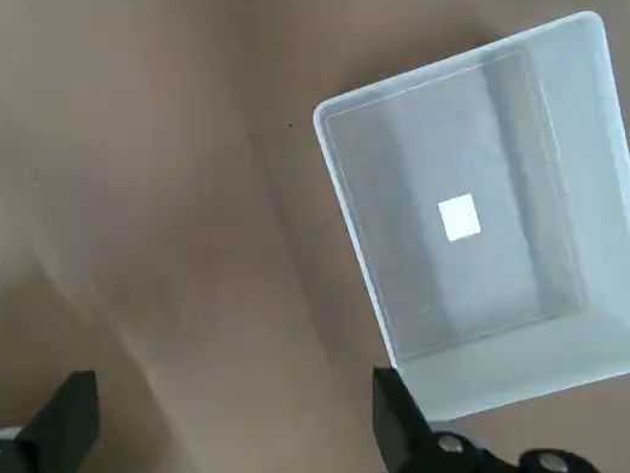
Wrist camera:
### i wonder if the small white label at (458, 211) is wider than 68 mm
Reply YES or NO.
NO.

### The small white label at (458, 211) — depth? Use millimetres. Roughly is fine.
501

